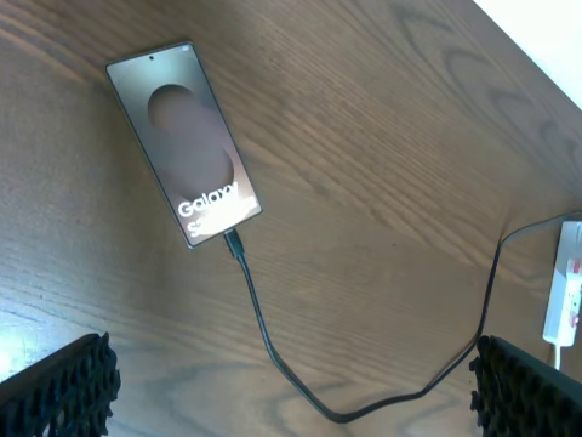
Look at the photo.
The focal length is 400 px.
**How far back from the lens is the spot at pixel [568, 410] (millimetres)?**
68 millimetres

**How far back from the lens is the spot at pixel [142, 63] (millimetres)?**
323 millimetres

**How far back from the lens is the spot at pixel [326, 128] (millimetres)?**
422 millimetres

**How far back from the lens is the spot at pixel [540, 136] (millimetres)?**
630 millimetres

